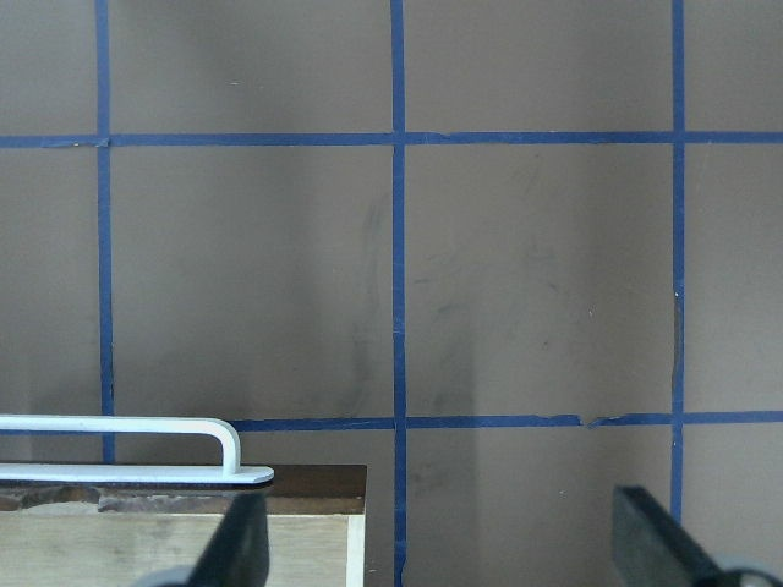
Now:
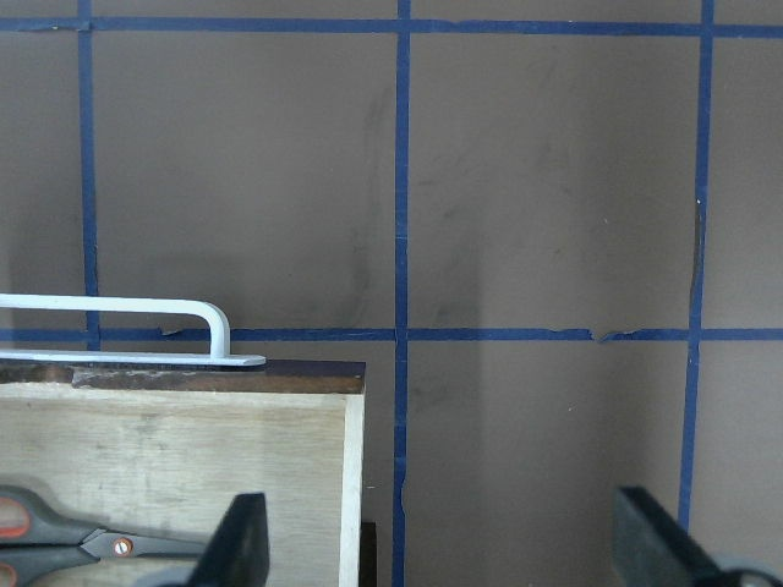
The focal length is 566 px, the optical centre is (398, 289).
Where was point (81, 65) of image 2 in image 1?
[100, 178]
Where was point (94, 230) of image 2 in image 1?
[111, 329]
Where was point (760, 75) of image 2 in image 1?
[730, 176]
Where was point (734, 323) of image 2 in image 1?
[715, 407]
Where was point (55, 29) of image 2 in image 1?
[76, 146]
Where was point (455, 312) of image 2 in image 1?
[451, 401]
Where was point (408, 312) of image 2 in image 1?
[406, 402]
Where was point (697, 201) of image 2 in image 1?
[676, 293]
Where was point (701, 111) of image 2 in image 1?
[676, 211]
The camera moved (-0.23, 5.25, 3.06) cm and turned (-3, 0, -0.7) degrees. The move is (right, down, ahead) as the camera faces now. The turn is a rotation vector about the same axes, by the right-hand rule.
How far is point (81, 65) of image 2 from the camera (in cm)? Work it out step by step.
Same point in image 1: (100, 178)
Lens distortion: small
Corrected for the turn = (100, 178) rotated by (3, 0, 0.7) degrees = (98, 143)
Shift in y = 143 - 65 = 78 px
Pixels from centre = 143 - 289 = -146 px
Depth = (focal length * move down - pixels from centre * move ahead) / shift = (566 * 5.25 - (-146) * 3.06) / 78 = (2971.5 - (-446.76)) / 78 = 3418.26 / 78 = 43.8 cm
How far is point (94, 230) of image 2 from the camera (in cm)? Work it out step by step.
Same point in image 1: (111, 329)
Lens distortion: small
Corrected for the turn = (111, 329) rotated by (3, 0, 0.7) degrees = (111, 296)
Shift in y = 296 - 230 = 66 px
Pixels from centre = 296 - 289 = 7 px
Depth = (focal length * move down - pixels from centre * move ahead) / shift = (566 * 5.25 - 7 * 3.06) / 66 = (2971.5 - 21.42) / 66 = 2950.08 / 66 = 44.7 cm
